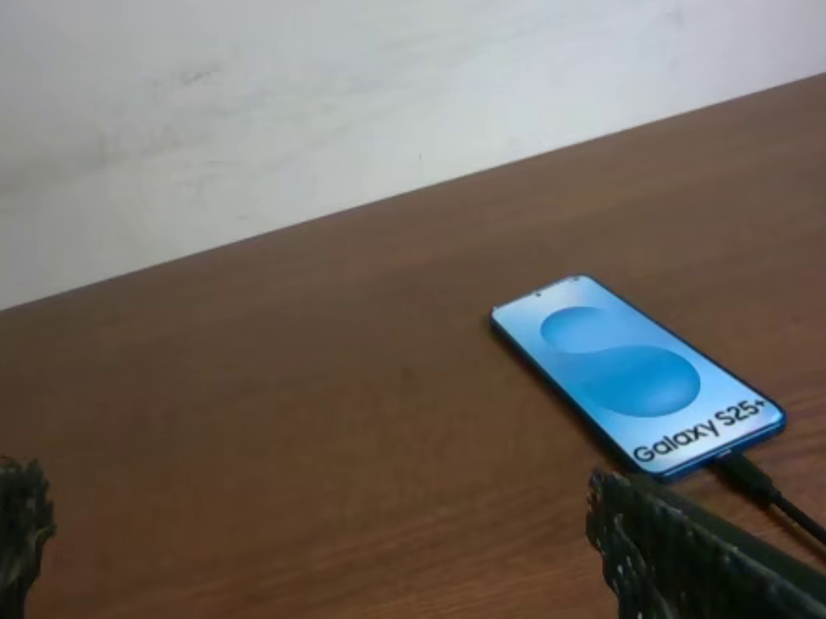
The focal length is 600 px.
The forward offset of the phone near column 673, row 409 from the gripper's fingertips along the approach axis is 0.167 metres.
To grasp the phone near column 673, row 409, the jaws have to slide right.
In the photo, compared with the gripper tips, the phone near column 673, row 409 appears higher.
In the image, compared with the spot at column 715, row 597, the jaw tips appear higher.
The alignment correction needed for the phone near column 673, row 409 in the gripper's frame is 0.169 metres right and 0.111 metres down.
